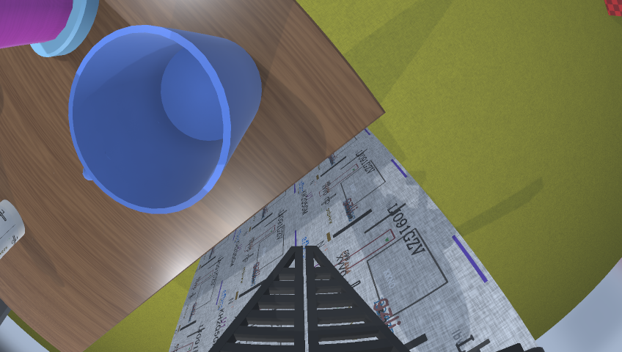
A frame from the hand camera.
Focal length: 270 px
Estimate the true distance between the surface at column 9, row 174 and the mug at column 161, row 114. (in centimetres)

27.8cm

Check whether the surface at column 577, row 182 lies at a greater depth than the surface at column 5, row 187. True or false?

True

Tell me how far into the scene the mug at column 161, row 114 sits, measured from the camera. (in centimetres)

18.3cm

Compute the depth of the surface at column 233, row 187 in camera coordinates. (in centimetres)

22.6cm

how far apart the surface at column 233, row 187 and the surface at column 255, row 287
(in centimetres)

55.0cm

